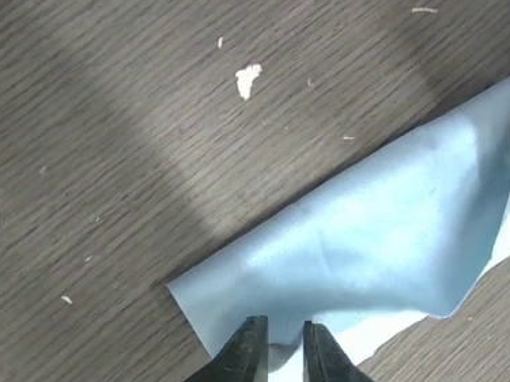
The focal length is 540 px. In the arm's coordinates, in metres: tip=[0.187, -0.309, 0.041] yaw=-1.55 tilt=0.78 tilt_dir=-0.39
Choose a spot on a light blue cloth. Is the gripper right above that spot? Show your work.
Light blue cloth: at (385, 249)
Going straight down, the gripper lands at: (259, 311)
Gap right in the picture ≈ 0.045 m
Gap up in the picture ≈ 0.018 m
Picture right, in the arm's axes = (cos(yaw), sin(yaw)) = (cos(-1.55), sin(-1.55)) = (0.021, -1.000)
Picture up, in the arm's axes = (-sin(yaw), cos(yaw)) = (1.000, 0.021)
Move = gap right × picture right + gap up × picture up = 0.045 × (0.021, -1.000) + 0.018 × (1.000, 0.021) = (0.019, -0.045) m
New position = tip + move = (0.187, -0.309) + (0.019, -0.045) = (0.206, -0.354) m
Distance to move = √(0.019² + (-0.045)²) = 0.049 m
Lined up (within 0.02 m)? 0.049 ≥ 0.02, so no
